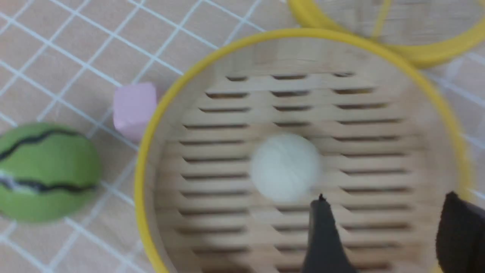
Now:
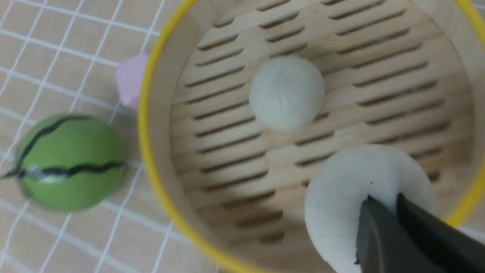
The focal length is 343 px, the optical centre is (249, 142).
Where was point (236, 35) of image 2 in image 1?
[246, 93]
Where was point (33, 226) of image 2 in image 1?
out of view
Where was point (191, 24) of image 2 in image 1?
[208, 72]
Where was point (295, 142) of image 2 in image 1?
[279, 208]
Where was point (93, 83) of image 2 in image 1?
[78, 90]
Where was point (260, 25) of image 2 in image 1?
[271, 91]
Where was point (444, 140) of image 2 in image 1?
[407, 241]
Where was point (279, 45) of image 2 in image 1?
[284, 116]
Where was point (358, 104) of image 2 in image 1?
[341, 188]
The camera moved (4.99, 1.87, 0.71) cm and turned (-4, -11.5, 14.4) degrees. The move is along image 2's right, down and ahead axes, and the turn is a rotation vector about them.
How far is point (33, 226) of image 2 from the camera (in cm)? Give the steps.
Match in image 1: out of view, so can't triangulate
Depth: about 32.4 cm
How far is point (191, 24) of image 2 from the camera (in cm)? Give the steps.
Match in image 1: (208, 72)
Lens distortion: small
Corrected for the turn = (208, 72) rotated by (4, 11.5, -14.4) degrees = (257, 52)
Parallax in x = 257 - 191 = 66 px
Pixels from centre = 257 - 249 = 8 px
Depth = (focal length * move right - pixels from centre * move ahead) / parallax = (343 * 4.99 - 8 * 0.71) / 66 = (1711.57 - 5.68) / 66 = 1705.89 / 66 = 25.8 cm
